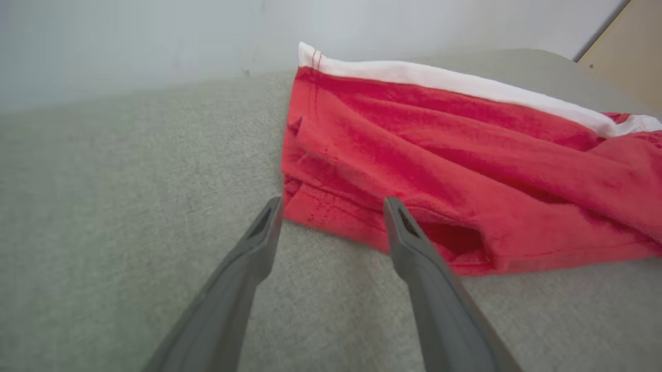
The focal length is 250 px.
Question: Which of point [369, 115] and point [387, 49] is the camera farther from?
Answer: point [387, 49]

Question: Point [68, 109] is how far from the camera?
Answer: 143 mm

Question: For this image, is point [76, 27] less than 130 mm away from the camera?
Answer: no

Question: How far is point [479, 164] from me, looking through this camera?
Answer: 151 mm

